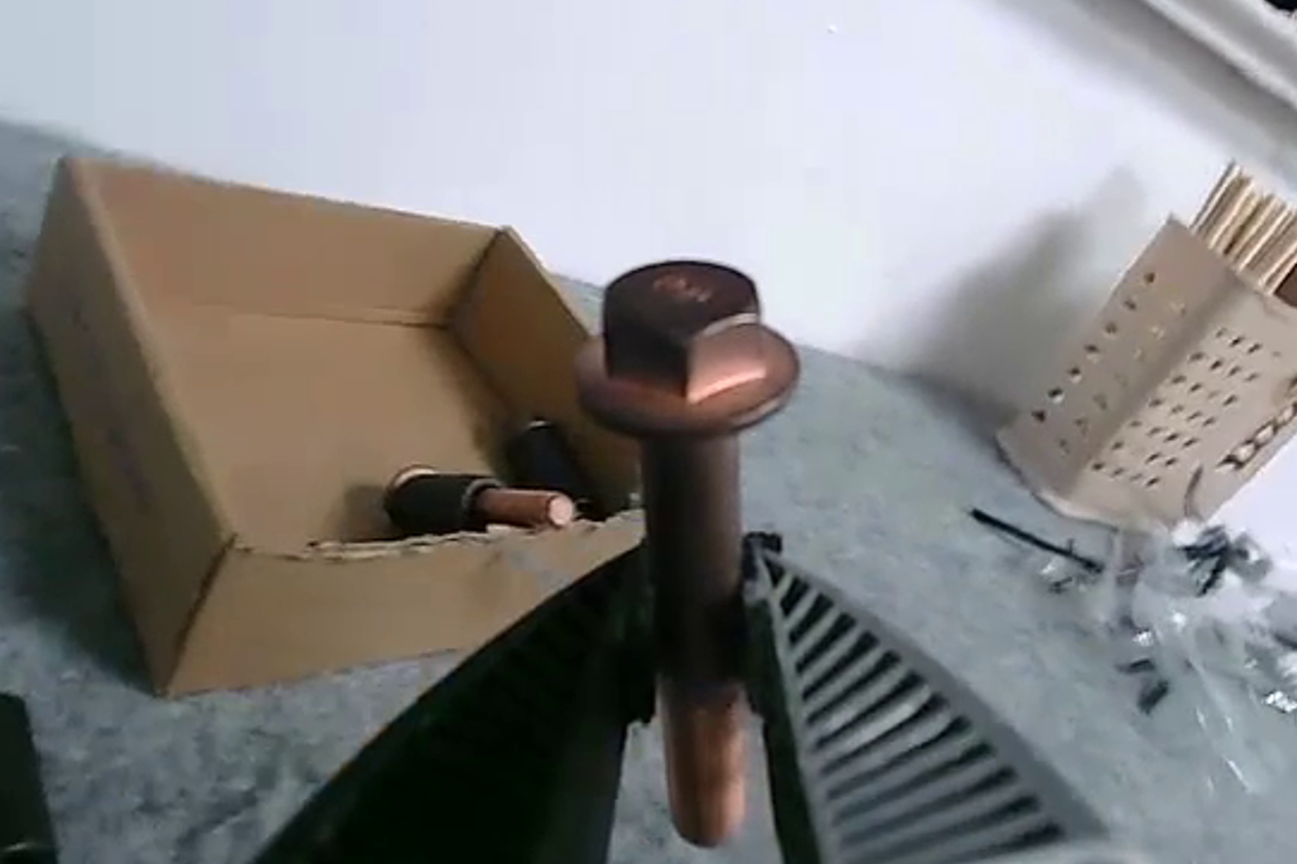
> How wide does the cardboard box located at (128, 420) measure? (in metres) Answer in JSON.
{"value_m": 0.159}
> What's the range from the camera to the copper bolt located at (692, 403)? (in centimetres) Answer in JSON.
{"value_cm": 10.8}
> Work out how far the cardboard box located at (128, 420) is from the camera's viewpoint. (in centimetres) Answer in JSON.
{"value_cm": 25.2}
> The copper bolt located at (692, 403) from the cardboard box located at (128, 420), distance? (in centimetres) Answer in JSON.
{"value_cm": 19.7}
